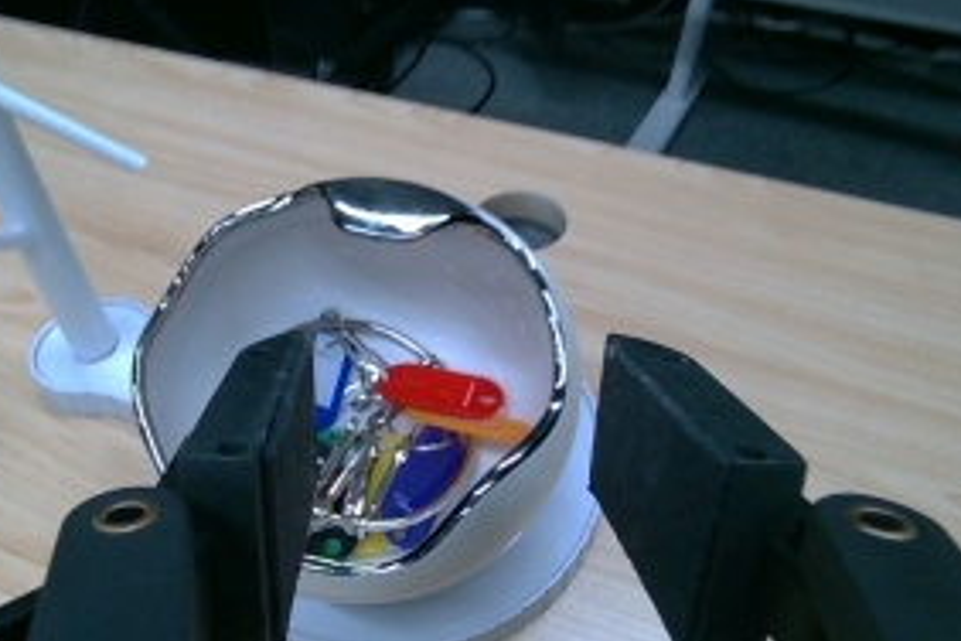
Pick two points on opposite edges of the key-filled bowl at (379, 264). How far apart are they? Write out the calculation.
True size ~ 13.3 cm
Edges: (206, 237), (530, 514)
Size in the image = sqrt((530 - 206)**2 + (514 - 237)**2) = 426 px
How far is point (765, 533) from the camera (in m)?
0.07
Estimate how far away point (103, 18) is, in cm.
144.5
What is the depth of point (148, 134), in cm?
47.3
